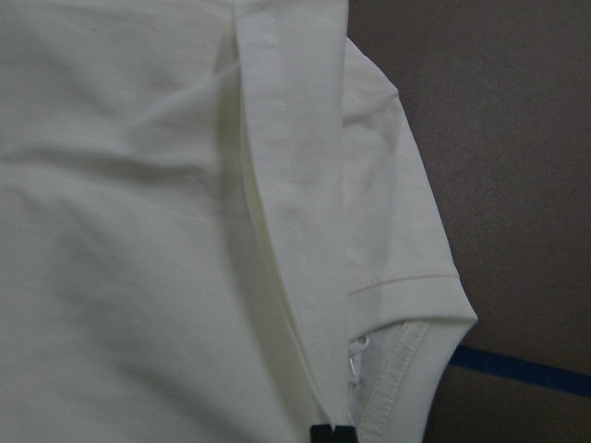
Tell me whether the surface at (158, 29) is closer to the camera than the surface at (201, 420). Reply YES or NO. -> NO
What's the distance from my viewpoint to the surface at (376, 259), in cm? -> 21.1 cm
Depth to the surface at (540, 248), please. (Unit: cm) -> 21.8 cm
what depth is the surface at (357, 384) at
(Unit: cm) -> 19.0 cm
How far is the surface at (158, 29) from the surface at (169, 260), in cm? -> 14.6 cm
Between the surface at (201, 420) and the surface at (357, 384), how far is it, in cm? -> 6.9 cm
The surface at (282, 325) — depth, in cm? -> 19.7 cm
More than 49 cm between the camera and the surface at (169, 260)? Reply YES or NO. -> NO
